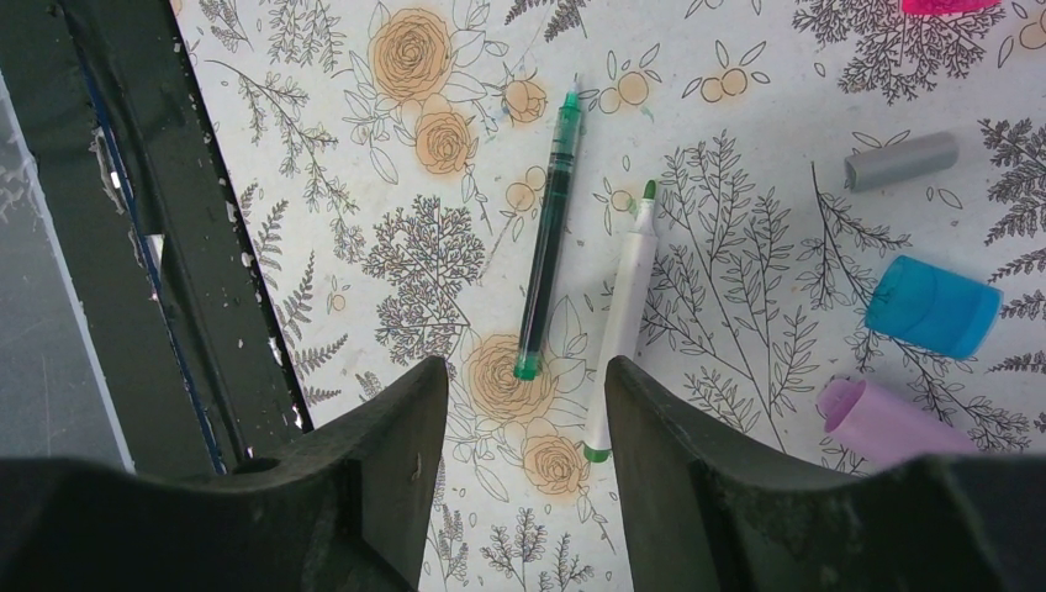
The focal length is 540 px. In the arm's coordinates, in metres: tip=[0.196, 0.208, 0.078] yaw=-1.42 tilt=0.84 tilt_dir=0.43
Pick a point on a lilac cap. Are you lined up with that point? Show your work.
Lilac cap: at (873, 422)
Spot straight below the gripper: (580, 333)
Offset right in the picture: about 0.102 m
Offset up in the picture: about -0.025 m
Picture right, in the arm's axes = (cos(yaw), sin(yaw)) = (cos(-1.42), sin(-1.42)) = (0.150, -0.989)
Picture up, in the arm's axes = (-sin(yaw), cos(yaw)) = (0.989, 0.150)
Move = offset right * picture right + offset up * picture up = 0.102 * (0.150, -0.989) + (-0.025) * (0.989, 0.150) = (-0.009, -0.105) m
New position = tip + move = (0.196, 0.208) + (-0.009, -0.105) = (0.187, 0.103) m
Distance to move = sqrt((-0.009)^2 + (-0.105)^2) = 0.105 m
Lined up (within 0.02 m)? 0.105 >= 0.02, so no
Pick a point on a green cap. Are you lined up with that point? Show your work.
Green cap: at (597, 455)
Spot straight below the gripper: (580, 333)
Offset right in the picture: about 0.008 m
Offset up in the picture: about -0.048 m
Picture right, in the arm's axes = (cos(yaw), sin(yaw)) = (cos(-1.42), sin(-1.42)) = (0.150, -0.989)
Picture up, in the arm's axes = (-sin(yaw), cos(yaw)) = (0.989, 0.150)
Move = offset right * picture right + offset up * picture up = 0.008 * (0.150, -0.989) + (-0.048) * (0.989, 0.150) = (-0.046, -0.015) m
New position = tip + move = (0.196, 0.208) + (-0.046, -0.015) = (0.150, 0.193) m
Distance to move = sqrt((-0.046)^2 + (-0.015)^2) = 0.048 m
Lined up (within 0.02 m)? 0.048 >= 0.02, so no
